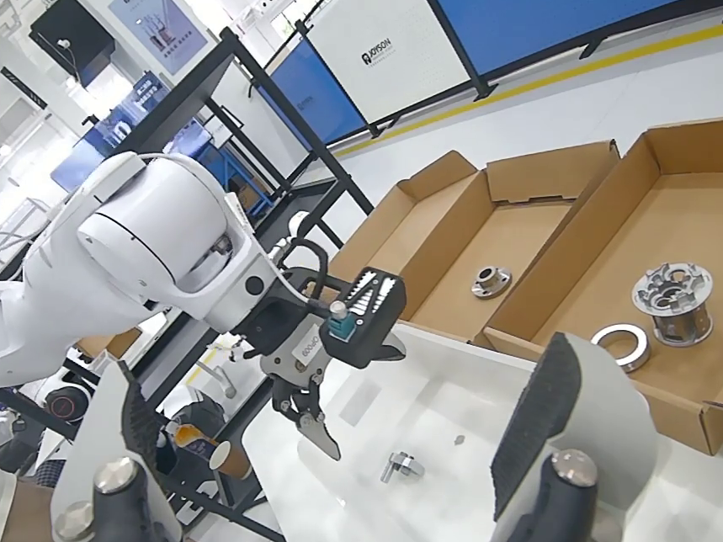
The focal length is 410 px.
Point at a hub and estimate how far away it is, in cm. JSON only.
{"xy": [671, 300], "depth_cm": 33.0}
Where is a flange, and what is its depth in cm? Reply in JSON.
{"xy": [492, 282], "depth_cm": 55.1}
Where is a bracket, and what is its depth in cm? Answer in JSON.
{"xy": [403, 464], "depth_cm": 44.9}
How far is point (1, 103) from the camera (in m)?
3.88
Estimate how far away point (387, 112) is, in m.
3.25
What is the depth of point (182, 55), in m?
3.07
